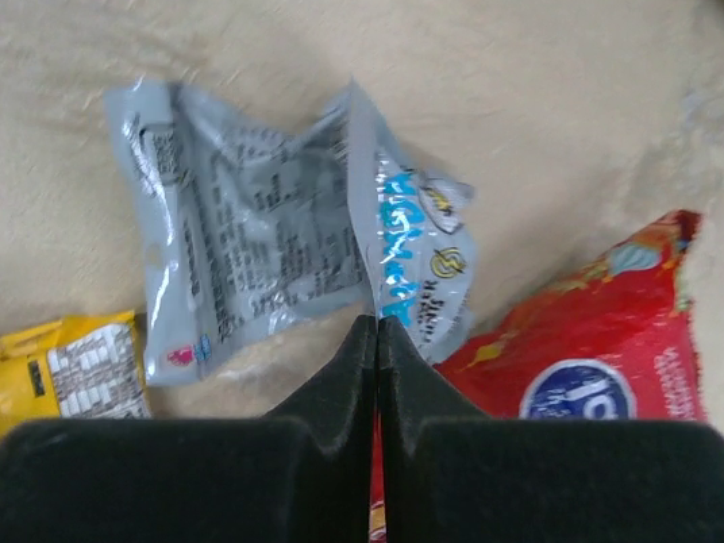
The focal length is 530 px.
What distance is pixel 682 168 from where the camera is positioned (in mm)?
277

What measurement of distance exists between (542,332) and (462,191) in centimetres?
6.2

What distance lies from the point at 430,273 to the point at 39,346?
114 millimetres

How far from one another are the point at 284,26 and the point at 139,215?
0.255ft

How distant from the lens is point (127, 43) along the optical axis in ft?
0.514

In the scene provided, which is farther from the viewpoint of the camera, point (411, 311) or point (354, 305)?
point (354, 305)

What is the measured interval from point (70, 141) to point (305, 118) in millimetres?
73

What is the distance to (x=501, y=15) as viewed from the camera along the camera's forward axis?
20.9cm

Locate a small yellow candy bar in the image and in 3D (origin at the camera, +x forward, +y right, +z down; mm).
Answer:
(24, 380), at (144, -90, 29)

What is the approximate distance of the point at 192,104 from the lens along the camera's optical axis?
166 mm

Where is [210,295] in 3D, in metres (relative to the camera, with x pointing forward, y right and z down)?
(0.170, -0.048, 0.007)

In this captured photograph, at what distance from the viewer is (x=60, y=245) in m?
0.160

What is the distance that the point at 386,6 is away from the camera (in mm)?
188

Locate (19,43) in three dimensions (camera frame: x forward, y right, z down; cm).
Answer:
(14.6, -9.3, -6.2)

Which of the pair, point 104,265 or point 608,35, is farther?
point 608,35

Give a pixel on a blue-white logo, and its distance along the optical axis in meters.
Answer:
(580, 393), 0.181 meters

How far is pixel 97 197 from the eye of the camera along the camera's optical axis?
0.530ft

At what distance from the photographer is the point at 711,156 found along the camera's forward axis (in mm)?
285

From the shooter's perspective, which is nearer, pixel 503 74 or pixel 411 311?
pixel 411 311
